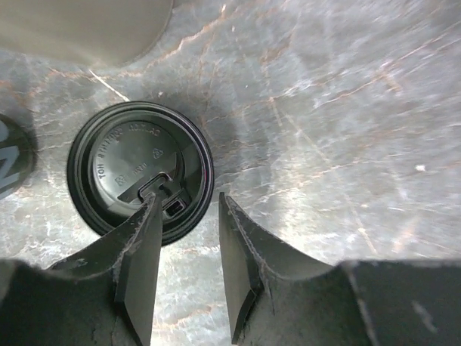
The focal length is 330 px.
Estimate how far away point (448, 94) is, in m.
0.194
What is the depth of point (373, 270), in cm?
3.3
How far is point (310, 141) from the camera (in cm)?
21.4
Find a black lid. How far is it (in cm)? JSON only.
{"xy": [140, 152], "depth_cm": 20.2}
